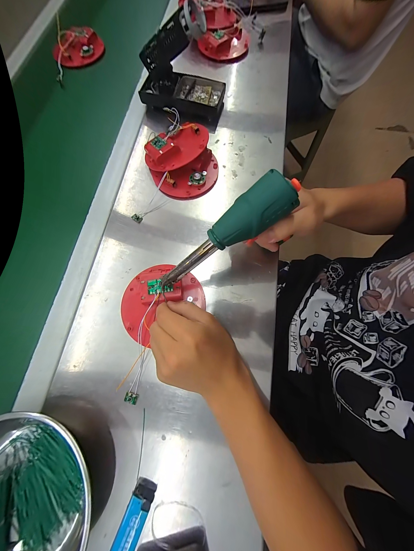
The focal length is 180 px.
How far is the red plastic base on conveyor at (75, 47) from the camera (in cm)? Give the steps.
Edge pixels: (52, 50), (105, 50)
True size: about 12.8 cm
Apparent size = 105 - 52 = 53 px
Depth = focal length * true size / apparent size = 180 * 12.8 / 53 = 43.5 cm
